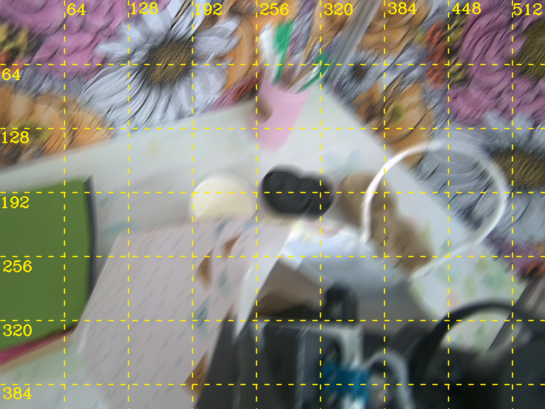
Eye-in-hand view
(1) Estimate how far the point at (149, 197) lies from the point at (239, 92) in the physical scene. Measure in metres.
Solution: It's about 0.382m.
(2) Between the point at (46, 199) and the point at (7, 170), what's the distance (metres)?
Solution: Approximately 0.197m.
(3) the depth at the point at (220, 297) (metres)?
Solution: The camera is 0.108m from the point at (220, 297).
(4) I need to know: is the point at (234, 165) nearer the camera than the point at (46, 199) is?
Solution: nope
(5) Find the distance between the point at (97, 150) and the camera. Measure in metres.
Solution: Approximately 0.466m.
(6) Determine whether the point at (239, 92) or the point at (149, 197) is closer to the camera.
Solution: The point at (149, 197) is closer.
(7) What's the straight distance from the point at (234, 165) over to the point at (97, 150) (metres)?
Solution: Just about 0.289m.
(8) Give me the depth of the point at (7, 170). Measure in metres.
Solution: About 0.406m.
